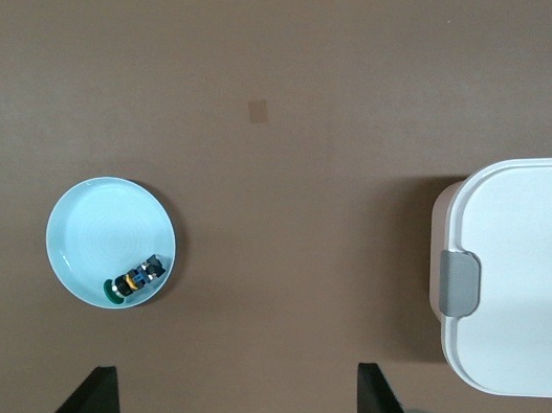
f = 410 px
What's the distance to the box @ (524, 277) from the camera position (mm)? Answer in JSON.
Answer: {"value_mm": 388}
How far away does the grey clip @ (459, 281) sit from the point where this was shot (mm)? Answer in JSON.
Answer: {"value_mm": 388}
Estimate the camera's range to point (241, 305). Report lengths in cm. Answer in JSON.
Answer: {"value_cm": 56.4}
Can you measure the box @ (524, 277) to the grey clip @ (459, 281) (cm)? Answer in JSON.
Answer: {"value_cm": 6.2}
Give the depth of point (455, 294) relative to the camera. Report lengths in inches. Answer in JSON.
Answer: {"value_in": 15.3}
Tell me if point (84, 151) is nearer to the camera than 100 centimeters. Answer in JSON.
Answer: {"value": true}
